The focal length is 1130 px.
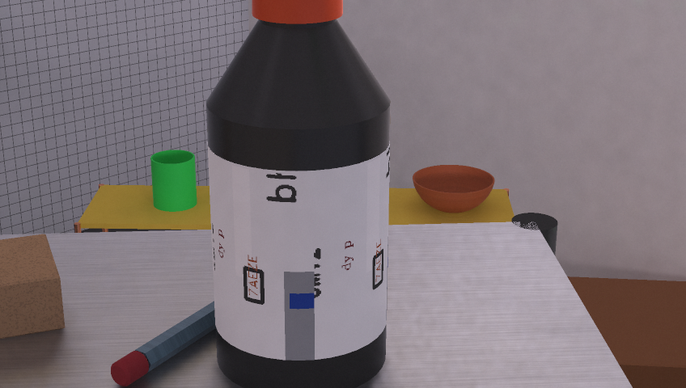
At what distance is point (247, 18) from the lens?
4.513m

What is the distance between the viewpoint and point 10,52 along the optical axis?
3.834 metres

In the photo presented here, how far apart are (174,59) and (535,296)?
3956mm

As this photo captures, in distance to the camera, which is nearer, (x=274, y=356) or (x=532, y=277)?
(x=274, y=356)

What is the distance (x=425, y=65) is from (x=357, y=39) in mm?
339

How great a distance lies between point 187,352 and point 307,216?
0.291ft

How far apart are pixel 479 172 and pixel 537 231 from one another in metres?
1.680

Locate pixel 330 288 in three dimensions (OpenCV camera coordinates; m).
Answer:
(-0.004, 0.032, 0.379)

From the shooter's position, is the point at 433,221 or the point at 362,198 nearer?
the point at 362,198

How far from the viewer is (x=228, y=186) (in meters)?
0.374

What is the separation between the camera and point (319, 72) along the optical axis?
36.2 cm

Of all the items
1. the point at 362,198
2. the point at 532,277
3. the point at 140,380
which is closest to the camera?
the point at 362,198

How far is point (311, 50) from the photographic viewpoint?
363 millimetres

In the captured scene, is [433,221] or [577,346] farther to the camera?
[433,221]

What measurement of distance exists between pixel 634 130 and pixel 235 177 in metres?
3.094

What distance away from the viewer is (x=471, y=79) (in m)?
3.740

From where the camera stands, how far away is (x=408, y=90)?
3.966 meters

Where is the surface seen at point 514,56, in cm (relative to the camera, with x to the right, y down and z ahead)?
(54.2, -43.7, 358.4)

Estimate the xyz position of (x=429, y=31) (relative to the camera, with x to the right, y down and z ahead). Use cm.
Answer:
(29.3, -55.0, 382.0)

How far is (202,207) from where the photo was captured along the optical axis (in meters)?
2.164

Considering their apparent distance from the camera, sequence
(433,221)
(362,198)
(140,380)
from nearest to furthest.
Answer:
(362,198)
(140,380)
(433,221)

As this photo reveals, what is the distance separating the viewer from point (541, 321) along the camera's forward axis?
0.446 m

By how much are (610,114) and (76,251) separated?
302.2 centimetres
